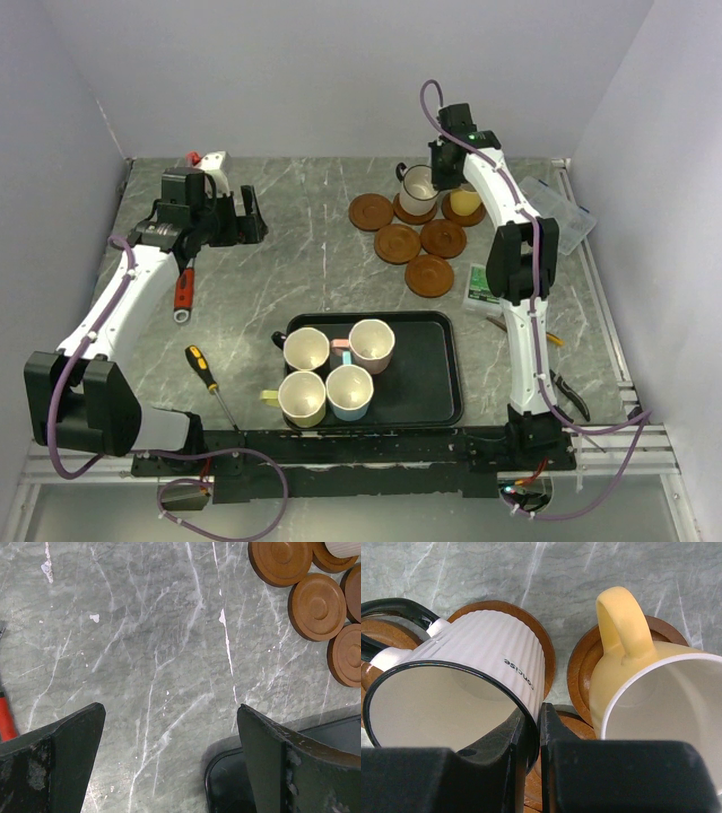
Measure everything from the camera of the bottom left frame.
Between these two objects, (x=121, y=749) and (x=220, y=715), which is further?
(x=220, y=715)

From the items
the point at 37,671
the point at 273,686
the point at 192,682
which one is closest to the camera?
the point at 37,671

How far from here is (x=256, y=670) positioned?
37.4 centimetres

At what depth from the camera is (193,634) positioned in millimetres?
347

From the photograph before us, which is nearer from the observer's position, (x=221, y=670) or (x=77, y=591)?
(x=77, y=591)

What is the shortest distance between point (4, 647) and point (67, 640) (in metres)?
0.071

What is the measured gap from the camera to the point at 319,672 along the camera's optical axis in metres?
0.407

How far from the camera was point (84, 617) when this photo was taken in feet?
1.012

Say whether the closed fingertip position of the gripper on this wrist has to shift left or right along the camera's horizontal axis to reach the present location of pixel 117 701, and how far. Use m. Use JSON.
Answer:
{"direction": "left", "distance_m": 0.076}

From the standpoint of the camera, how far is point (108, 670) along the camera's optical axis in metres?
0.316

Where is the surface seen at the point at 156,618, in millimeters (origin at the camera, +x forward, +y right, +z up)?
(333, -33, 80)

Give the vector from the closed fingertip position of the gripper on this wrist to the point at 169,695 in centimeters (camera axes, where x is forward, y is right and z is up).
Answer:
(18.8, -0.9, -0.7)

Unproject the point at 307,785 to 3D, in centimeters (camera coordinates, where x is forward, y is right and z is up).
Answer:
(7.1, 3.7, -3.1)

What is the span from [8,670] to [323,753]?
1.072ft

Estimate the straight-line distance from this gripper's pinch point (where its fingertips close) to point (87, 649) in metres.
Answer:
0.202

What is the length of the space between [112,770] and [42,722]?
0.346 feet

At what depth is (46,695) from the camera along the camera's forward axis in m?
0.296

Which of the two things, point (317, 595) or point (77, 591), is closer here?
point (77, 591)

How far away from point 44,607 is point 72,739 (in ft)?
0.836

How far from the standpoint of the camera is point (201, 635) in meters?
0.351

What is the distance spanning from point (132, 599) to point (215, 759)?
24.4cm

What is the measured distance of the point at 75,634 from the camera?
1.002 ft

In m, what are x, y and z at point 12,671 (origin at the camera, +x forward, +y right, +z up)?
(0.286, -0.200, 0.006)

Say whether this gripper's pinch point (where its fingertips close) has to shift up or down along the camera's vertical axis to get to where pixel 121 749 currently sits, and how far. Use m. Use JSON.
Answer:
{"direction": "down", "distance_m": 0.077}

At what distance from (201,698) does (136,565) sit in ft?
0.663

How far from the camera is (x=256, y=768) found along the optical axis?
0.373 ft

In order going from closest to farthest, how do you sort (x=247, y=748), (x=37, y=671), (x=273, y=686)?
(x=247, y=748), (x=37, y=671), (x=273, y=686)
